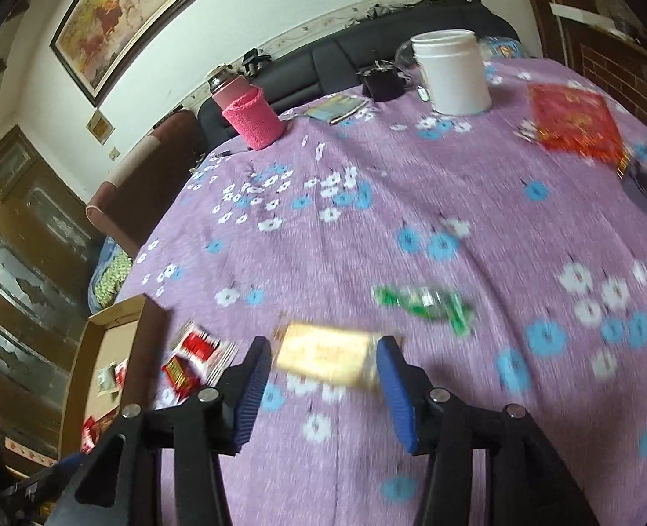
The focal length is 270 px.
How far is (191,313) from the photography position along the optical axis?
0.882 ft

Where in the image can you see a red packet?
(572, 122)

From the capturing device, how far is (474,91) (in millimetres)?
236

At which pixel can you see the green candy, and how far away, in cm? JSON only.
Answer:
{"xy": [423, 304], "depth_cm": 15.0}

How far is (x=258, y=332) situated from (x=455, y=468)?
188mm

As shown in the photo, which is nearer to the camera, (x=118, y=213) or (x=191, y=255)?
(x=191, y=255)

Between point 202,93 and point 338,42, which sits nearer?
point 338,42

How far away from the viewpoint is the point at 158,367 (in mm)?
243

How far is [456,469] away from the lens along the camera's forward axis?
0.043 meters

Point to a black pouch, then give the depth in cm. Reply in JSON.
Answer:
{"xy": [381, 82], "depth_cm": 36.0}

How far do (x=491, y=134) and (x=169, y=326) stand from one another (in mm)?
419

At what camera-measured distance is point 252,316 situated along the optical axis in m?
0.225

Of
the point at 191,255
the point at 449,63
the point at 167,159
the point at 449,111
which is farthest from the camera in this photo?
the point at 167,159

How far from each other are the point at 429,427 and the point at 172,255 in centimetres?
41.2

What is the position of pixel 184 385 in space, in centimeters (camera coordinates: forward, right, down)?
(19.1, -11.8, 10.3)

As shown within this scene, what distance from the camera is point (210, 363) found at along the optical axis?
0.658 feet

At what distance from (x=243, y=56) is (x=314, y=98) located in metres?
0.566

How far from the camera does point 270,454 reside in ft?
0.473

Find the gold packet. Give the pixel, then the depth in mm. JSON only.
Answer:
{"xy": [326, 357], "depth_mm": 162}

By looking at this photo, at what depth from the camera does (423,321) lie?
159 millimetres

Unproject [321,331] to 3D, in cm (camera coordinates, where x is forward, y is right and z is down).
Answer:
(17.8, -0.2, 4.6)
